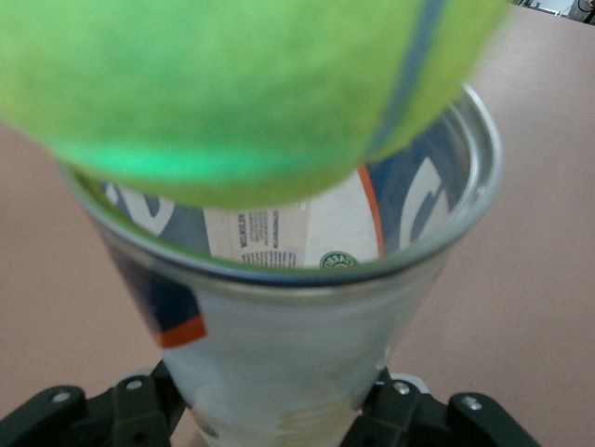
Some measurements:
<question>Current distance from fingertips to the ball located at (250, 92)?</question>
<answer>0.119 m.</answer>
